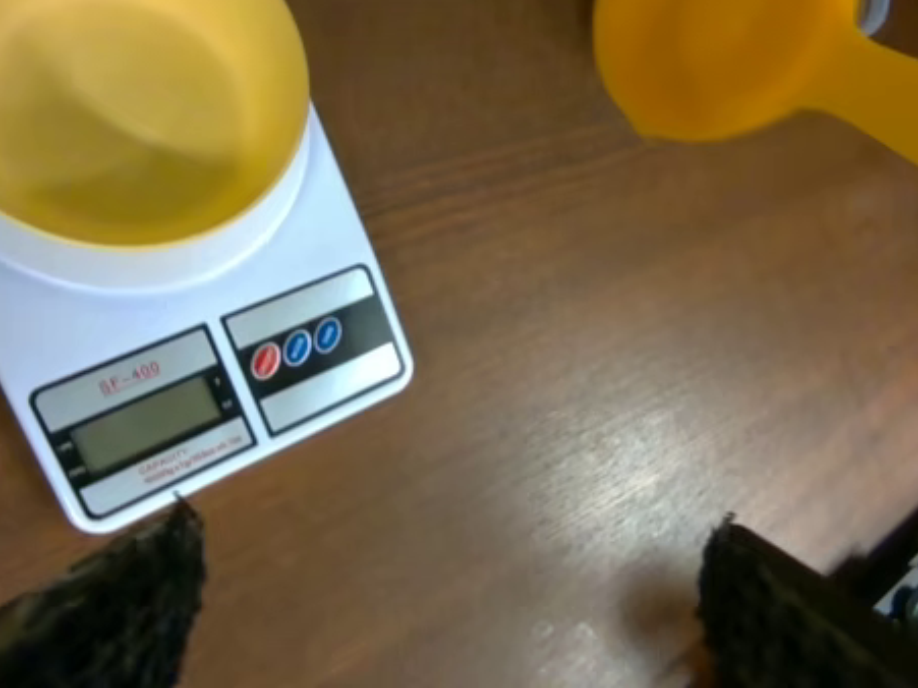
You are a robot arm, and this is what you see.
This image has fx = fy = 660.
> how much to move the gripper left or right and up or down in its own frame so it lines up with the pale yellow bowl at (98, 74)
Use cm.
Go 13.5 cm to the left and 4.8 cm up.
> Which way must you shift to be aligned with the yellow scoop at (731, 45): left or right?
My answer: right.
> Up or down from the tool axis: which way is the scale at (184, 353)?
For pointing at the scale at (184, 353), the required vertical shift in the end effector's frame is down.
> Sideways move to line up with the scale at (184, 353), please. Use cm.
Estimate: 11.2 cm to the left.
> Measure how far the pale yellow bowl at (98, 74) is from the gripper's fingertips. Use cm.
23.5 cm away.
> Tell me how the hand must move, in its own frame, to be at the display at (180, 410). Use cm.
The TCP reaches the display at (180, 410) after a tool-frame translation of 11.4 cm to the left, 7.7 cm down and 15.3 cm forward.
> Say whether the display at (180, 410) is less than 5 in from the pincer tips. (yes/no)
no
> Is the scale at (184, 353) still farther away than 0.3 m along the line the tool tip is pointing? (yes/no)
no
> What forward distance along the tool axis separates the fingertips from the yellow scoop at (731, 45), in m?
0.113 m ahead.
